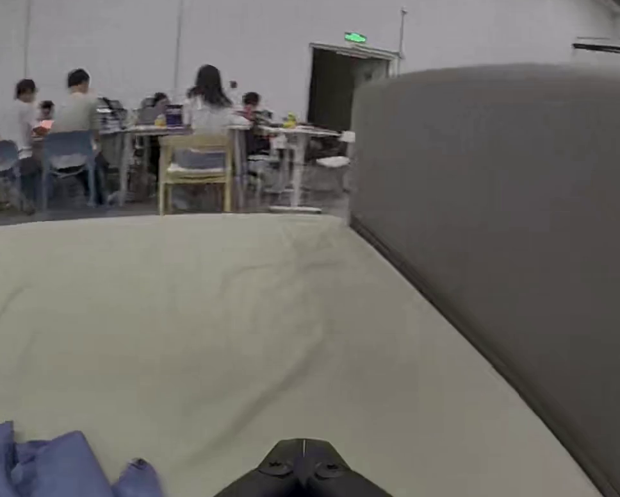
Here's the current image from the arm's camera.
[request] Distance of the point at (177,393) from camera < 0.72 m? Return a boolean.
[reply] true
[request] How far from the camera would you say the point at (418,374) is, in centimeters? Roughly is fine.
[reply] Around 54 cm.
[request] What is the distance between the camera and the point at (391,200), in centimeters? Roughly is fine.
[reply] Maybe 96 cm.
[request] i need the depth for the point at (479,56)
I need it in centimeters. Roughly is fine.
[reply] Its depth is about 616 cm.
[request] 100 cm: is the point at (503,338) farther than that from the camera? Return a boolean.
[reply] false
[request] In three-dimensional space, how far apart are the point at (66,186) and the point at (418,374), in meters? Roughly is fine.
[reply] Best guess: 3.75 m.
